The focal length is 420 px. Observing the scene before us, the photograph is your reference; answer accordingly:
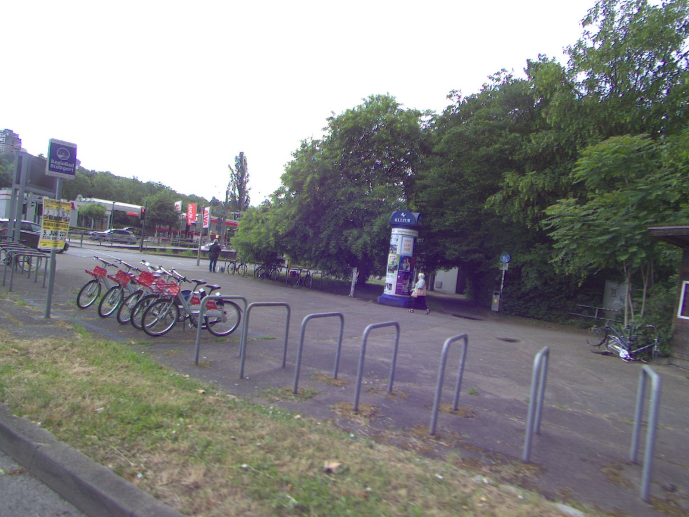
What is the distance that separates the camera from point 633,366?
889 centimetres

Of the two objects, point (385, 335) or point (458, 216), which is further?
point (458, 216)

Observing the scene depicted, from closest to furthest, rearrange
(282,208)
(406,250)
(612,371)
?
(612,371) < (406,250) < (282,208)

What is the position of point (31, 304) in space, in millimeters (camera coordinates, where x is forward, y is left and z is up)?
(8718, 6611, -924)

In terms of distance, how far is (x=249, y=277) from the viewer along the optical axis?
2348 centimetres

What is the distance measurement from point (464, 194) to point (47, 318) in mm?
21488

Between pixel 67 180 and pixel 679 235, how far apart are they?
1171cm

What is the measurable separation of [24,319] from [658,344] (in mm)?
12603

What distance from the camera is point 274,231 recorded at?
21.2 m

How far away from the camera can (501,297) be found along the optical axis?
19.1m

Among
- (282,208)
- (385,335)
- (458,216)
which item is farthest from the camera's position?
(282,208)

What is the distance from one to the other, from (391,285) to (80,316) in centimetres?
1300

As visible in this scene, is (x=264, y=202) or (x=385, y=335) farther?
(x=264, y=202)

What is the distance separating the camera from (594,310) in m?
19.3

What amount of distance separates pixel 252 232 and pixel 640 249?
16.1 metres

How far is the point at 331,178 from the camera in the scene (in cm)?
2325

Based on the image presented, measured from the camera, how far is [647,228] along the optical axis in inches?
414

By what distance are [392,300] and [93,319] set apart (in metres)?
12.8

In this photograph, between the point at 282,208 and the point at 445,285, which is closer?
the point at 282,208

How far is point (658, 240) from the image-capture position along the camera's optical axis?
960 cm

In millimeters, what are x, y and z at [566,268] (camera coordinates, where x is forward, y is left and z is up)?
(17198, -8805, -386)

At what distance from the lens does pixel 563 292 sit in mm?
18961

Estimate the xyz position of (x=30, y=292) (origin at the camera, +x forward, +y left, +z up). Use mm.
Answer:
(10078, 7669, -799)
